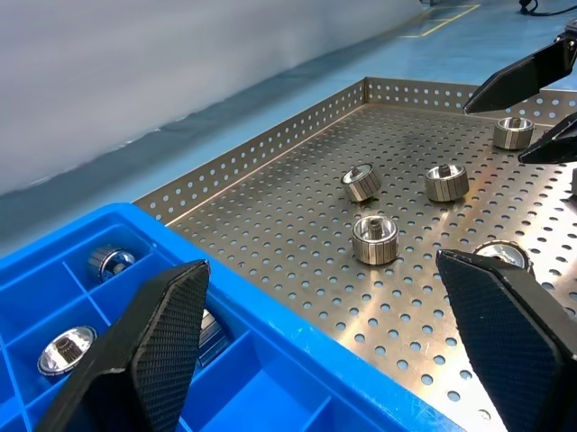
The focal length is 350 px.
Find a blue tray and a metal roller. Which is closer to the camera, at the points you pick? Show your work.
Blue tray: at (319, 380), depth ~ 17.0 cm
Metal roller: at (445, 180), depth ~ 31.7 cm
Comparison: 17.0 < 31.7
Closer: blue tray
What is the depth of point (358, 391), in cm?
14.9
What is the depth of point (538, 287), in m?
0.073
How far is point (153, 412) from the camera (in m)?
0.067
